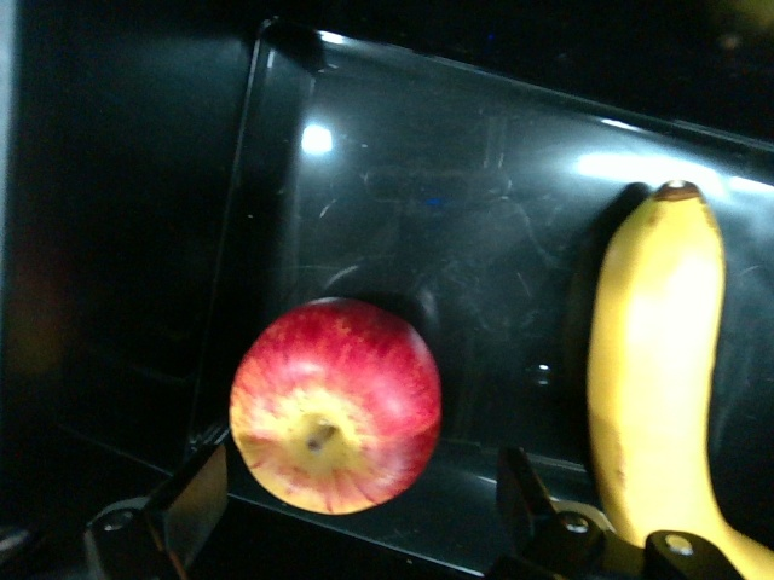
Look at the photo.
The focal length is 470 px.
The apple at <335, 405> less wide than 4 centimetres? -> nope
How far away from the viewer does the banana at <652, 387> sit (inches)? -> 6
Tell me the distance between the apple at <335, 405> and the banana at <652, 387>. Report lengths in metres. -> 0.11
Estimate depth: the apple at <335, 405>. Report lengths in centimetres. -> 14
